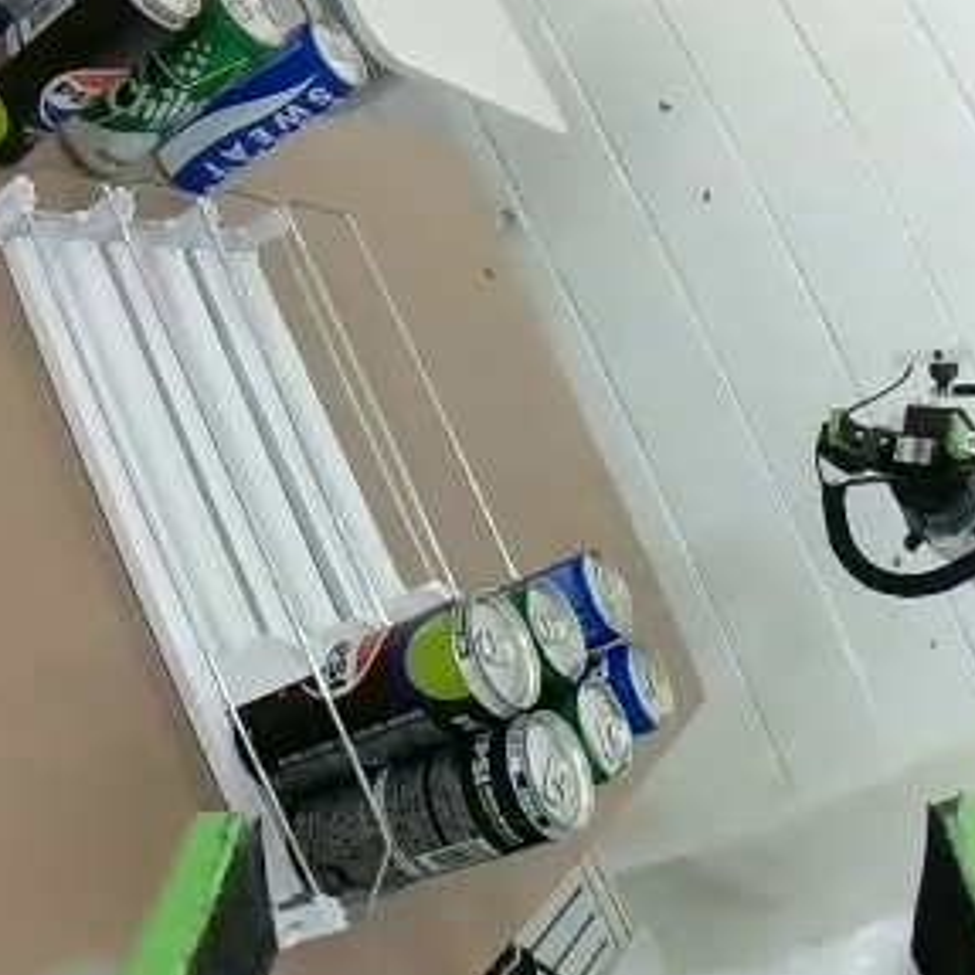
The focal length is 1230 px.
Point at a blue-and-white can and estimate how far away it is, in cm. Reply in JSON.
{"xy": [636, 677], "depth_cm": 63.8}
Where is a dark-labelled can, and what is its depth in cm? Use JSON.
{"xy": [507, 789], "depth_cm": 48.5}
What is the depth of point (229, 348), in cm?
70.2
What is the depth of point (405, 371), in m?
0.886
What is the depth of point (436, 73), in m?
1.319
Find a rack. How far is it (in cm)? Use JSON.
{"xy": [259, 558], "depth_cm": 63.4}
